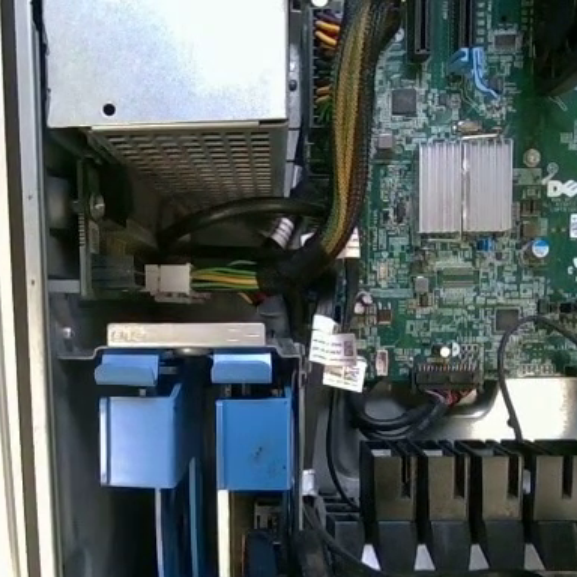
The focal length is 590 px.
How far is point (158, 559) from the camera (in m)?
0.200
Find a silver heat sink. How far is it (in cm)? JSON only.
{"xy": [466, 184], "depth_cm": 28.2}
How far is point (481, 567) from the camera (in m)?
0.226
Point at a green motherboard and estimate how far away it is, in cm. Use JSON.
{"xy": [538, 196], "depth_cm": 28.8}
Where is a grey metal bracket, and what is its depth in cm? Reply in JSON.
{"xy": [187, 334], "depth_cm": 16.7}
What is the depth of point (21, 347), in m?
0.157
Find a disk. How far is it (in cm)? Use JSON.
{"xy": [253, 445], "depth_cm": 16.9}
